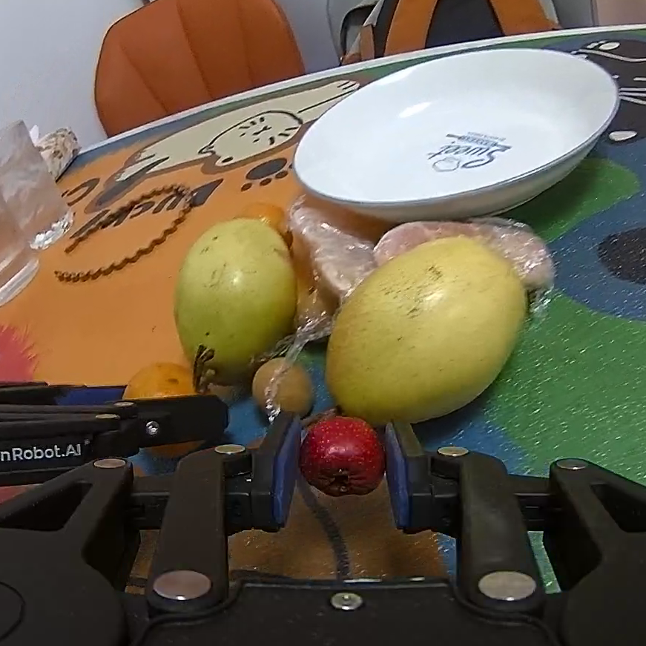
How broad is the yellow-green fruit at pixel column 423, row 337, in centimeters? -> About 7.7 cm
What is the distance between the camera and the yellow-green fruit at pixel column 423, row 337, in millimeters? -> About 178 mm
